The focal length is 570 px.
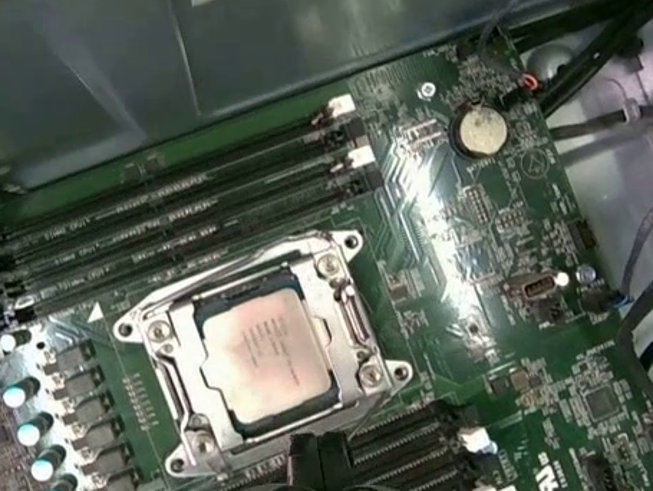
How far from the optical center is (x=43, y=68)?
12.7 cm

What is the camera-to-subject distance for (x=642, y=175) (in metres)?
0.268

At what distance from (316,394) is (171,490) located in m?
0.068

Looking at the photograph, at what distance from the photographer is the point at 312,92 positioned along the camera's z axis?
228mm

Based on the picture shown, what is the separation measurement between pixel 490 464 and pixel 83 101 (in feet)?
0.623

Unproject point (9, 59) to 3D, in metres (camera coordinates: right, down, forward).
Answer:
(-0.069, -0.040, 0.117)

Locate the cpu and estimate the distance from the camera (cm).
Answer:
(264, 358), 21.7 cm

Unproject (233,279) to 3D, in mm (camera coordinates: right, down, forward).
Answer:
(-36, 13, 219)

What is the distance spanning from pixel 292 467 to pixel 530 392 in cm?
14.3

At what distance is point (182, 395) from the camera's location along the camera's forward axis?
0.215 m

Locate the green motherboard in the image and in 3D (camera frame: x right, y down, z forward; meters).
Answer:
(501, 256), at (0.072, 0.004, 0.242)

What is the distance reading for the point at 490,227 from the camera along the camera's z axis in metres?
0.241

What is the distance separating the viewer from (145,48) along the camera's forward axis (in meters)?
0.136

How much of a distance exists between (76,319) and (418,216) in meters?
0.142

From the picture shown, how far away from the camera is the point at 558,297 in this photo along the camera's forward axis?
0.245 m

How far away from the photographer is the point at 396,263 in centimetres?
23.4

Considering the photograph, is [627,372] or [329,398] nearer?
[329,398]

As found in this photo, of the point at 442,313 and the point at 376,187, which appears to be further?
the point at 442,313
